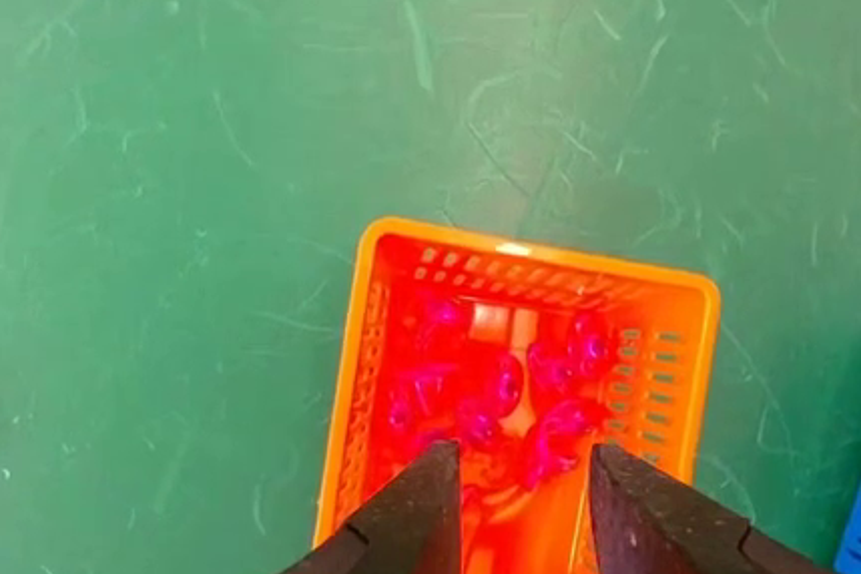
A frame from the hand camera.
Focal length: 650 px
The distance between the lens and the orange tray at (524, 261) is 198 millimeters.
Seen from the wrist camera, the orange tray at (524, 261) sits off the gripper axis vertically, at 15 millimeters up.
